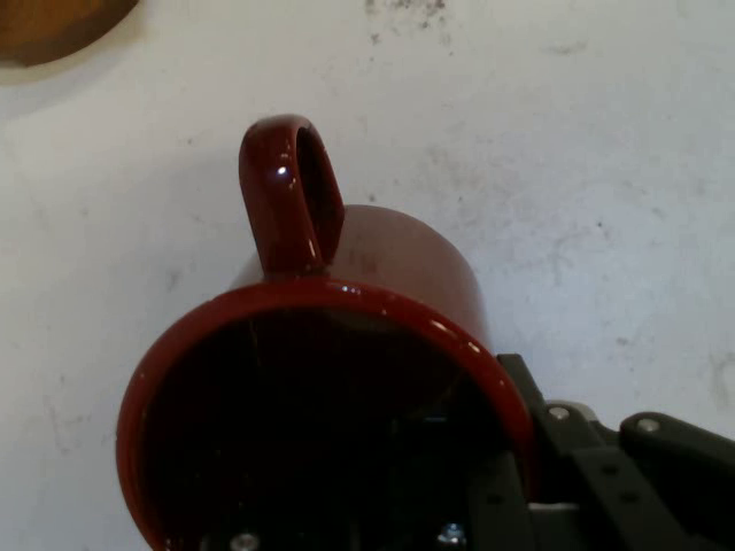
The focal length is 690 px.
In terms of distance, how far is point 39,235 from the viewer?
31.0 cm

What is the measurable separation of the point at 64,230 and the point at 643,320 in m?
0.243

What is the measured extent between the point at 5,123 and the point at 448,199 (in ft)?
0.693

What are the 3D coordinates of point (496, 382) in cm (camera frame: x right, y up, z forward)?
(2.4, -2.0, 13.2)

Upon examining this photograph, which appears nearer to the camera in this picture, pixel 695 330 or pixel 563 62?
pixel 695 330

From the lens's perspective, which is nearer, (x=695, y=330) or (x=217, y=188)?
(x=695, y=330)

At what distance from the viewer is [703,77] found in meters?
0.275

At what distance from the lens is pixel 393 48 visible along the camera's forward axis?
30.1 centimetres

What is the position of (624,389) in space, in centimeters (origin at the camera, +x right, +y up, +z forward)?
(9.3, -4.2, 25.4)

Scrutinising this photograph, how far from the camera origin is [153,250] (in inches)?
11.75

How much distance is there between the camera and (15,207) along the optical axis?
1.035 ft

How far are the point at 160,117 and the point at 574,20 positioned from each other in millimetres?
183

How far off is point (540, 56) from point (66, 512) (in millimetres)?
266

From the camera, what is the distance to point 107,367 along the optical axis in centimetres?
28.9

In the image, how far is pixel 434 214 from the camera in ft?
0.922

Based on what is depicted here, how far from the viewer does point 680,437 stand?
129 millimetres

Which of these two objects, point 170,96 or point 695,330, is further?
point 170,96
